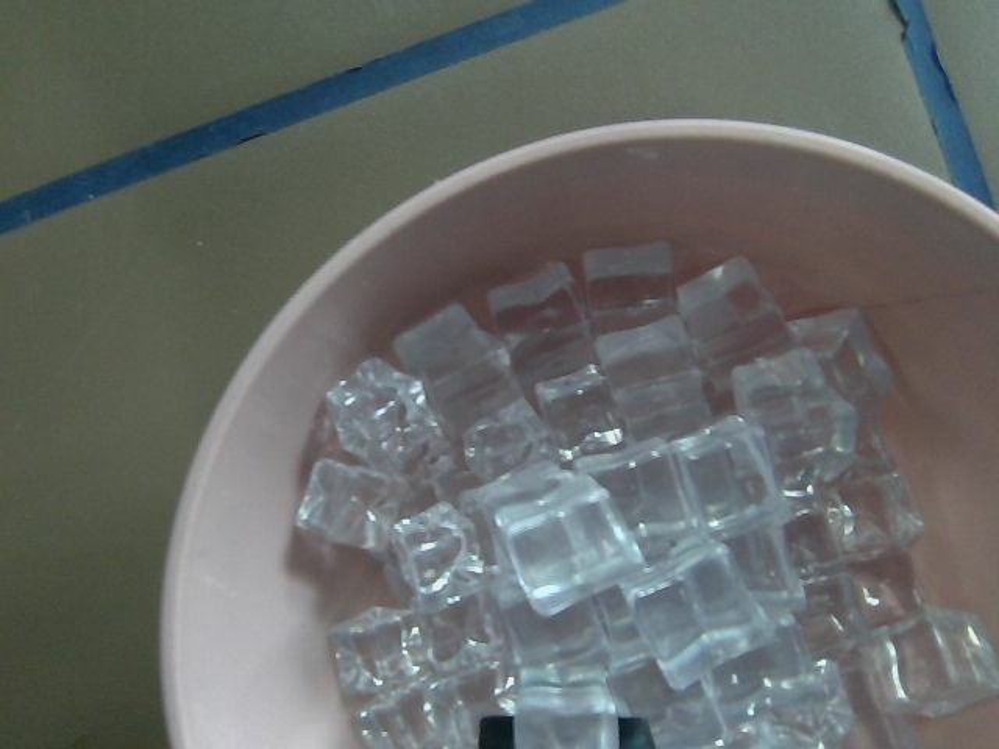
From the camera's view, relative to the ice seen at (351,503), the pink bowl seen at (840,225) is on the right.
Vertical direction in the photo, the ice to the pink bowl seen at (840,225): up.
